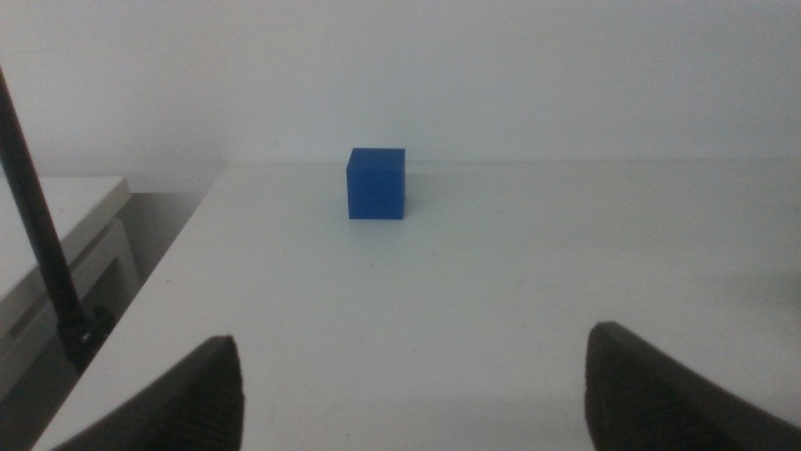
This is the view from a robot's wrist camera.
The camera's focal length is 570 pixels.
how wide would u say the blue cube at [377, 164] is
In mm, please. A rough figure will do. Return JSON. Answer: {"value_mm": 51}
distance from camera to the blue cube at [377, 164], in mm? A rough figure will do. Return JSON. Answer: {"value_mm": 513}
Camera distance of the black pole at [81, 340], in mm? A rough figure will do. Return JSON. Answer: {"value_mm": 457}
